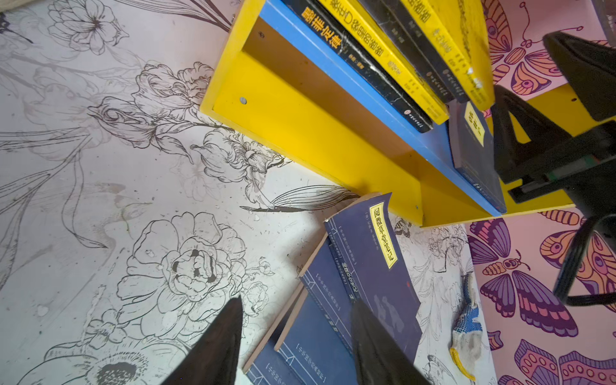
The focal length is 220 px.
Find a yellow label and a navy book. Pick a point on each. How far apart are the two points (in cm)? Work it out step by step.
Yellow label: at (379, 226), depth ≈ 33.1 cm
Navy book: at (311, 348), depth ≈ 22.6 cm
Difference across the image ≈ 15.1 cm
Depth difference = 33.1 − 22.6 = 10.5 cm
Total distance = √(difference across the image² + depth difference²) = √(15.1² + 10.5²) = 18.4 cm
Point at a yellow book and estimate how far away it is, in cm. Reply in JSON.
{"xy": [409, 78], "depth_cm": 20.0}
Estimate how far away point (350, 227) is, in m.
0.291
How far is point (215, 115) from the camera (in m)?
0.256
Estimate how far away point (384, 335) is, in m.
0.071
